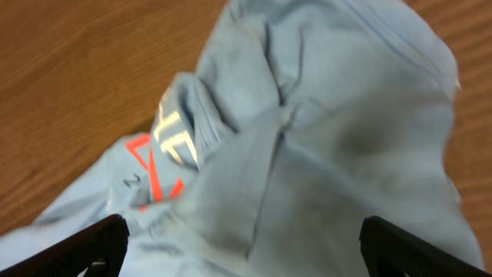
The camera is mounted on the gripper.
How far is it, along the gripper's heading, from the fingertips to the grey garment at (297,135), in cm?
about 8.9 cm
The grey garment is on the left or the right of the end effector?
right
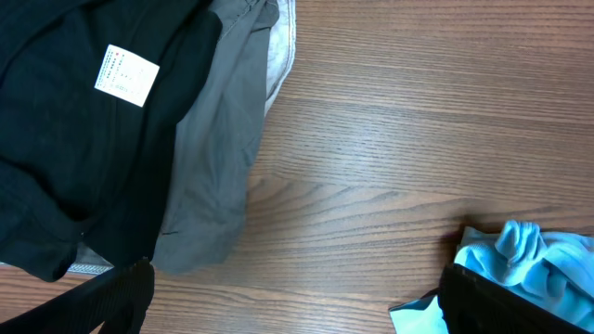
How far is it, along the gripper's heading, from the fingertips to the grey garment at (219,129), in cm?
about 15.7 cm
The small white sewn-in label is on the left or the right of the end effector?
left
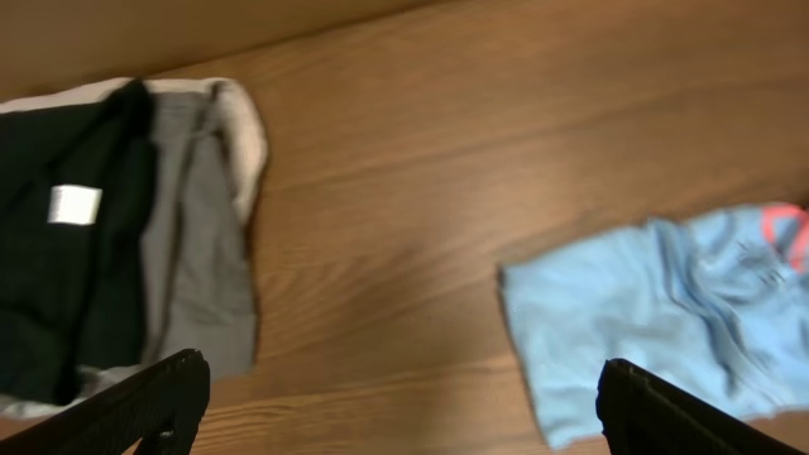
How far is it, along the gripper's heading, from the fingertips to the small white sewn-in label, in cm?
about 19.8 cm
The small white sewn-in label is on the left or the right of the end effector?
left
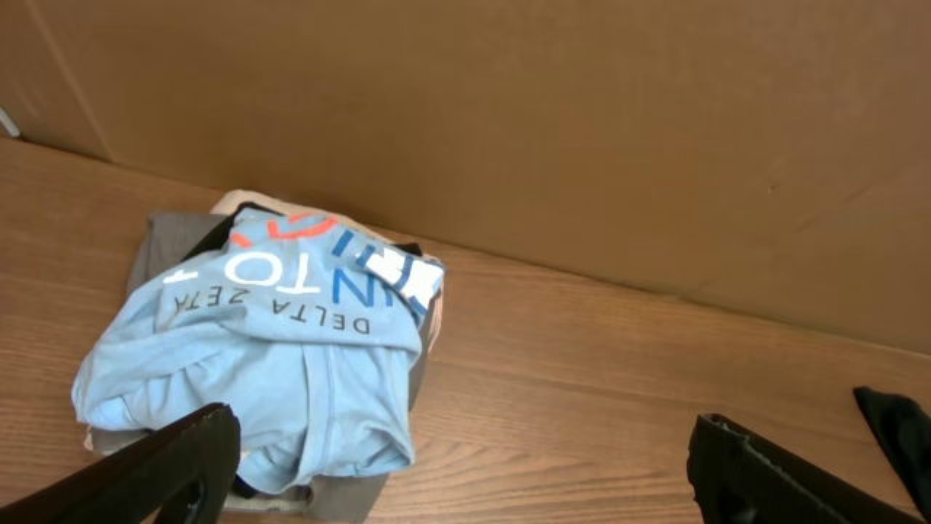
How far is it, along the gripper's heading, from the fingertips to the light blue T-shirt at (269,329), in cm?
about 20.0 cm
The light blue T-shirt is on the left or the right of the end effector?
left
